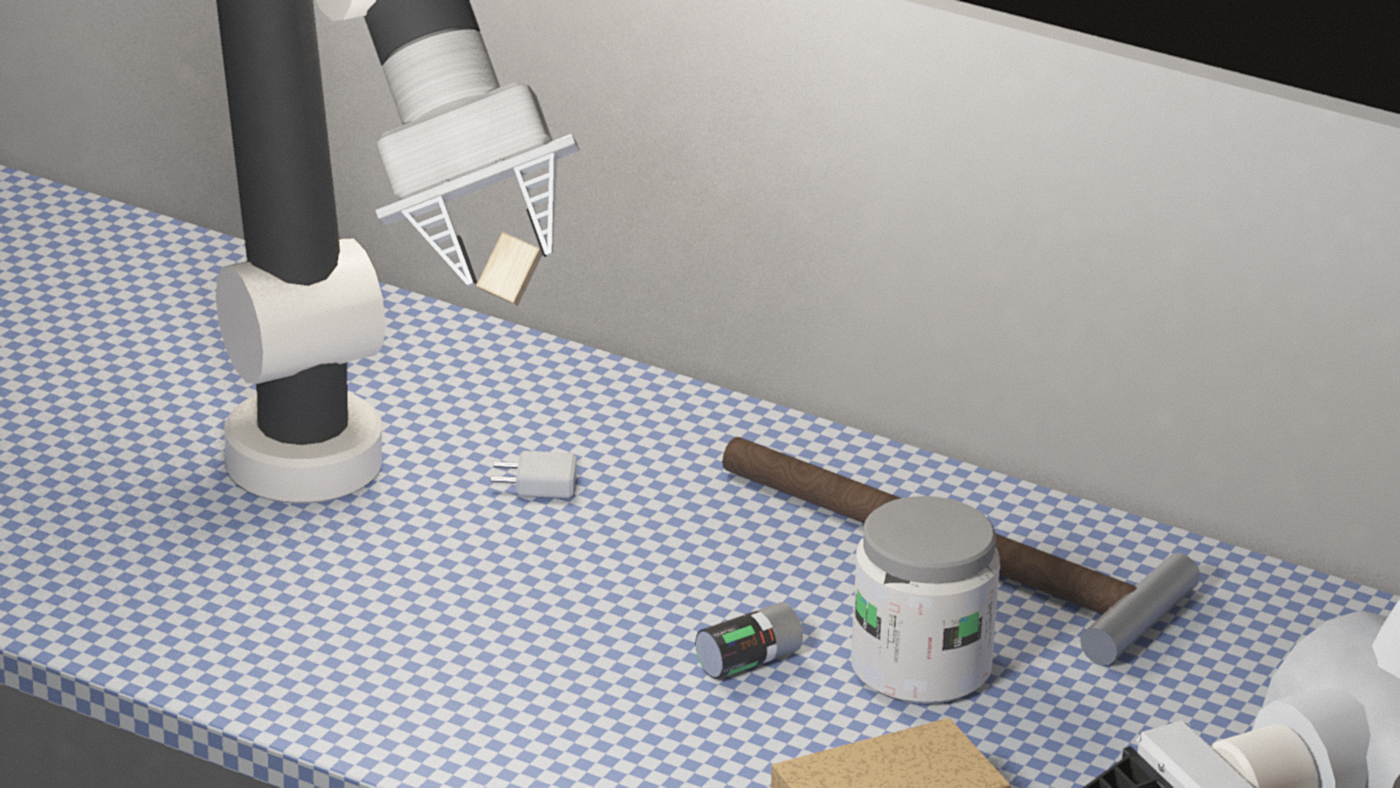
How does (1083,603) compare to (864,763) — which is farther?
(1083,603)

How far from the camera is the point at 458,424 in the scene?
2875 millimetres

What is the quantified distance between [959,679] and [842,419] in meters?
0.62

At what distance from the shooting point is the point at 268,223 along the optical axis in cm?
271.1

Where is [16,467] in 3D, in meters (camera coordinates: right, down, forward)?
(-0.464, 0.050, 2.811)

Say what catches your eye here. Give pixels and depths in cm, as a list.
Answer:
- block (510, 269): 241.8 cm
- hammer (1016, 558): 270.4 cm

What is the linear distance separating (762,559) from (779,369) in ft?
1.57

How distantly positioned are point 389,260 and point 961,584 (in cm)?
92.3

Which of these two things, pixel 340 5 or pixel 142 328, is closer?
pixel 340 5

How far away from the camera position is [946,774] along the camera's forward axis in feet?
8.04

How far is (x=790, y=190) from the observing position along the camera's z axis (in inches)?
122.60

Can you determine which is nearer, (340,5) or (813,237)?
(340,5)

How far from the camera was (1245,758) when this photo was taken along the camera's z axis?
2.26 m

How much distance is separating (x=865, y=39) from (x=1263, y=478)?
43.2 cm

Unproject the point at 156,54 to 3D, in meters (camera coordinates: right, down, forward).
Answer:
(-0.444, -0.277, 3.377)

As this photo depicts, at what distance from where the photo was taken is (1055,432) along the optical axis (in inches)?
121.61

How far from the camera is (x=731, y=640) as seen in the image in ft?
8.53

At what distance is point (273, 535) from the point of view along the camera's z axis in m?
2.75
